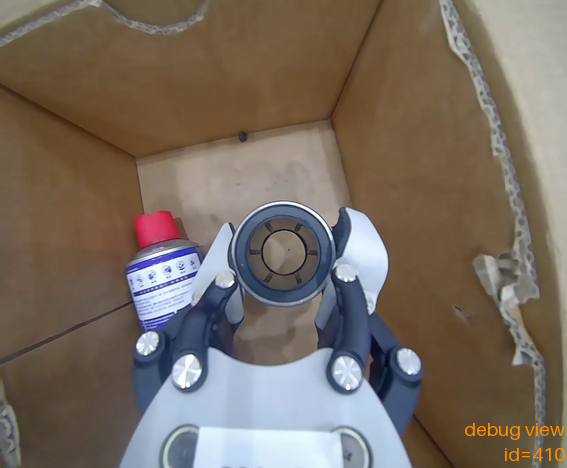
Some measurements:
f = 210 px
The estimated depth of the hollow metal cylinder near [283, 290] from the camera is 10.4 cm.
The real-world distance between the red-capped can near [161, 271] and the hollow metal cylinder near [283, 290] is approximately 10.7 cm.
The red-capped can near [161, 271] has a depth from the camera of 15.9 cm.
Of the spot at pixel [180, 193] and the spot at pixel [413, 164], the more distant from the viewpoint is the spot at pixel [180, 193].
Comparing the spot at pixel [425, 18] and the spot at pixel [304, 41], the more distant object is the spot at pixel [304, 41].
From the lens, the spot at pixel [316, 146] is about 22.4 cm away.
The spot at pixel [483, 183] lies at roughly 7.9 cm from the camera.
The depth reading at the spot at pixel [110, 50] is 10.4 cm.
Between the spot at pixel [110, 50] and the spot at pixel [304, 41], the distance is 11.0 cm.
